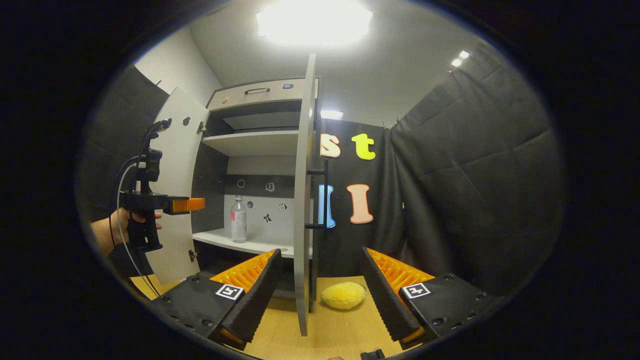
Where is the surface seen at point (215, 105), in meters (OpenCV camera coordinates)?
(-0.494, -0.420, 0.547)

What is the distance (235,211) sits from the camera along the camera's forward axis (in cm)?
55.2

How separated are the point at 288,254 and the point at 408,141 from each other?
44.92 inches

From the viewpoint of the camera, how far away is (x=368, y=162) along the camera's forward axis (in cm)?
118.0

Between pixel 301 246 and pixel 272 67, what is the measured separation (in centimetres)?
267.8

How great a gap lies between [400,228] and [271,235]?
0.872 metres

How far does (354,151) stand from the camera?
119.3 centimetres

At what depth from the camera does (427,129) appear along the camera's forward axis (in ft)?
2.694

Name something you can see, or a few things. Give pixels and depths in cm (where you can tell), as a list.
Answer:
- bottle (238,219): 55.1 cm
- wooden tabletop (320,339)

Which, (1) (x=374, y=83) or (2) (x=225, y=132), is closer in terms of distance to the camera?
(2) (x=225, y=132)

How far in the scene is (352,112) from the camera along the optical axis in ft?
8.535

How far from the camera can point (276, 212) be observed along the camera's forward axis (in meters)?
0.777

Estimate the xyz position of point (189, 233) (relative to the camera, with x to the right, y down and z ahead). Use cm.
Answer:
(-56.9, 24.5, 49.1)

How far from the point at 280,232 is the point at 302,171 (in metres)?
0.632

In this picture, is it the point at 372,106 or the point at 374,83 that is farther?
the point at 372,106

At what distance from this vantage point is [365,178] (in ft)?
3.702

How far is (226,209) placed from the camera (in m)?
0.759

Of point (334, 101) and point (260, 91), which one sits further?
point (334, 101)
